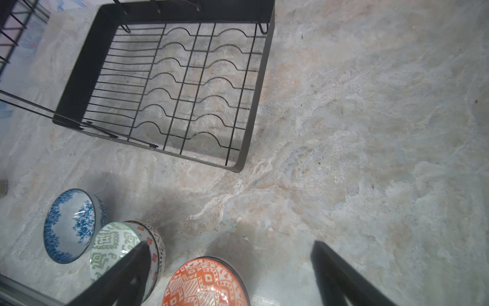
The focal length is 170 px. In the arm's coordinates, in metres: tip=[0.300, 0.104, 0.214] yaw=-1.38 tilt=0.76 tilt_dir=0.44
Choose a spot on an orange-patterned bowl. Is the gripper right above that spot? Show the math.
Orange-patterned bowl: pixel (206, 283)
Where the gripper would land: (258, 218)
Error right in the picture: about -0.070 m
Error up in the picture: about -0.075 m
Picture right, in the arm's axes = (cos(yaw), sin(yaw)) = (cos(-1.38), sin(-1.38)) = (0.190, -0.982)
Picture up, in the arm's axes = (-sin(yaw), cos(yaw)) = (0.982, 0.190)
Move = error right * picture right + error up * picture up = -0.070 * (0.190, -0.982) + (-0.075) * (0.982, 0.190) = (-0.087, 0.054) m
Target = tip + move = (0.300, 0.104) + (-0.087, 0.054) = (0.213, 0.158) m
Length of the move = sqrt((-0.087)^2 + 0.054^2) = 0.102 m
Lined up (within 0.02 m)? 0.102 >= 0.02, so no
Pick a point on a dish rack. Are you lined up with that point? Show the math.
Dish rack: pixel (163, 87)
Where the gripper would land: (258, 218)
Error right in the picture: about -0.196 m
Error up in the picture: about 0.259 m
Picture right, in the arm's axes = (cos(yaw), sin(yaw)) = (cos(-1.38), sin(-1.38)) = (0.190, -0.982)
Picture up, in the arm's axes = (-sin(yaw), cos(yaw)) = (0.982, 0.190)
Move = error right * picture right + error up * picture up = -0.196 * (0.190, -0.982) + 0.259 * (0.982, 0.190) = (0.217, 0.242) m
Target = tip + move = (0.300, 0.104) + (0.217, 0.242) = (0.517, 0.346) m
Length of the move = sqrt(0.217^2 + 0.242^2) = 0.325 m
Lined up (within 0.02 m)? 0.325 >= 0.02, so no
